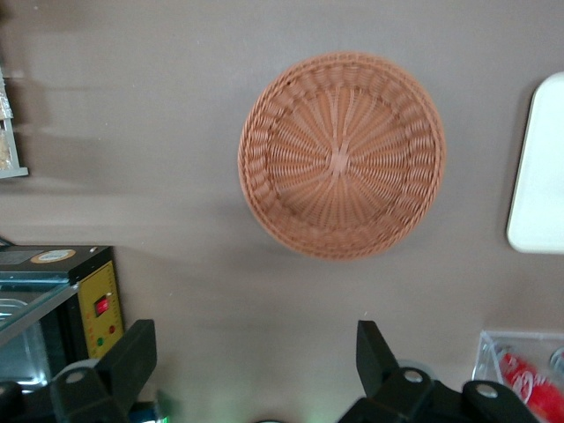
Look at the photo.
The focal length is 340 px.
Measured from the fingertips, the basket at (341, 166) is 40 cm away.
